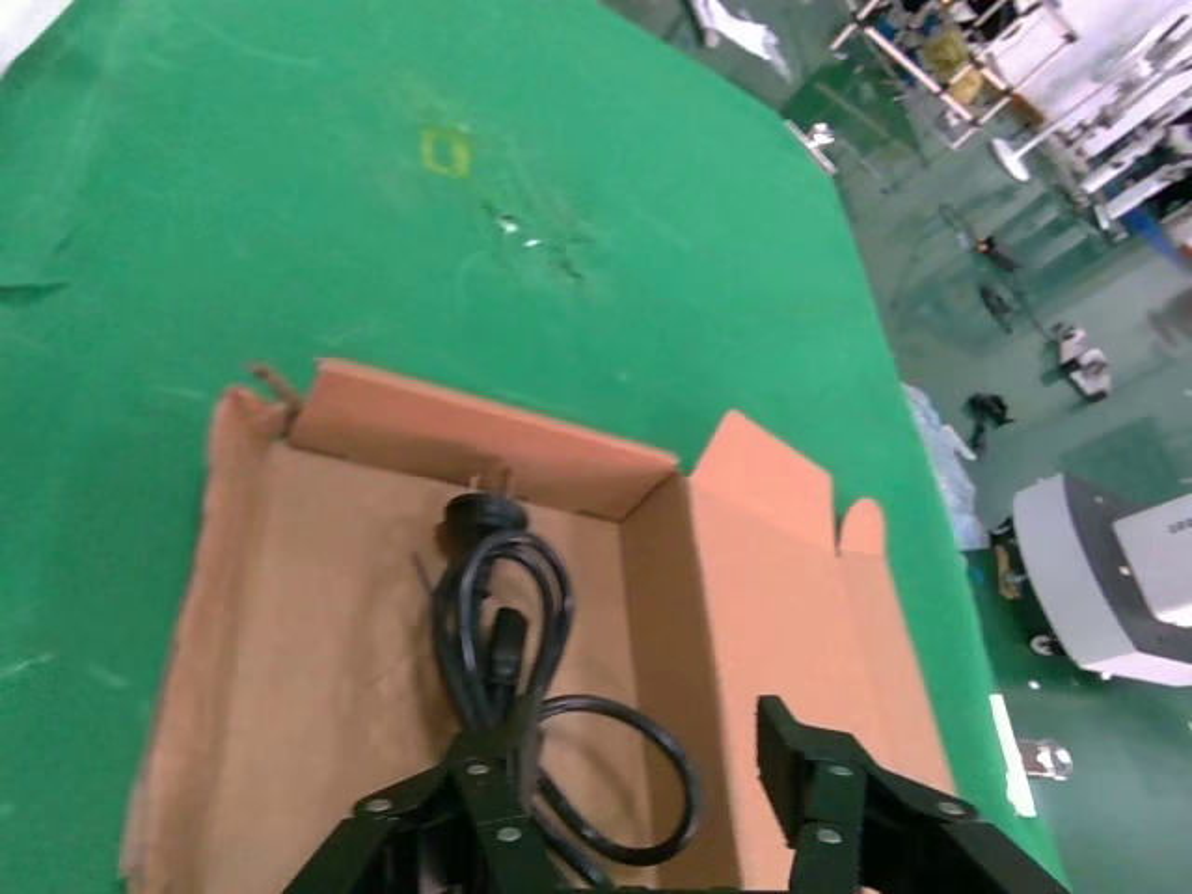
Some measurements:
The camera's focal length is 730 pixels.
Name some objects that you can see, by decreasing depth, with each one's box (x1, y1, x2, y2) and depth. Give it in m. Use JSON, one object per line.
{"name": "clear plastic bag", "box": [903, 384, 989, 549], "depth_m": 2.410}
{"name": "white and gray machine", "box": [1013, 475, 1192, 687], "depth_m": 1.912}
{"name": "black power cable", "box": [432, 494, 700, 887], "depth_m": 0.278}
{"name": "open cardboard box", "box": [125, 361, 952, 894], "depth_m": 0.269}

